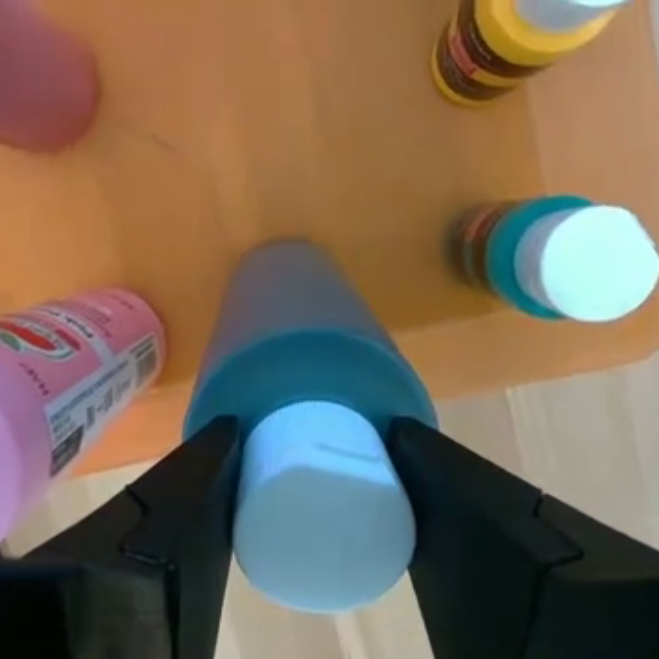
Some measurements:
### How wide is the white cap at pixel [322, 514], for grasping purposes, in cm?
2.4 cm

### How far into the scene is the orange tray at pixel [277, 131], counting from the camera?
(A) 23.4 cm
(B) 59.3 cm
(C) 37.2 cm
A

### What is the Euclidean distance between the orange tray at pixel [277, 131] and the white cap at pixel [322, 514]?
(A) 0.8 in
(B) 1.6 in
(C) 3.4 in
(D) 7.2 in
D

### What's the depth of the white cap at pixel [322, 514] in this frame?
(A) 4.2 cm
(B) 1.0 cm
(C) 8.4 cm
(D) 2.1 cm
C

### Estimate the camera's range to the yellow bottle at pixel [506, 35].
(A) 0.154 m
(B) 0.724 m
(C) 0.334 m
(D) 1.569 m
A

